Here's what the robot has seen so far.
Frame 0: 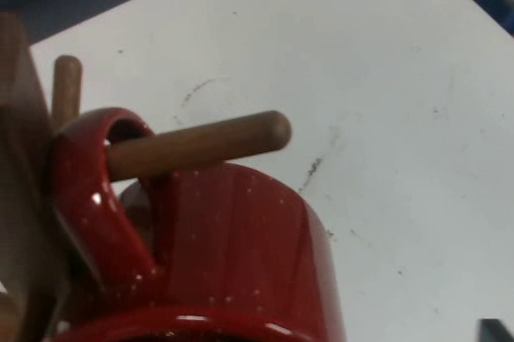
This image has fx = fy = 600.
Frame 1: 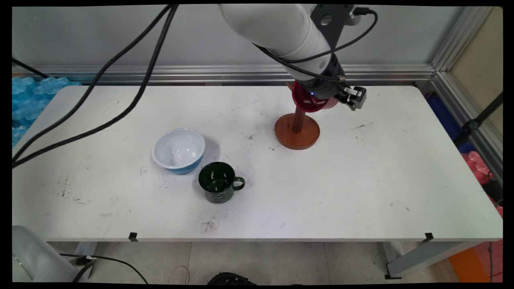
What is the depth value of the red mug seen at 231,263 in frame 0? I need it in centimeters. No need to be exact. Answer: roughly 16 centimetres
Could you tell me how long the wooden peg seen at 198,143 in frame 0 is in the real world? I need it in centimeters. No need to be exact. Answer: roughly 5 centimetres
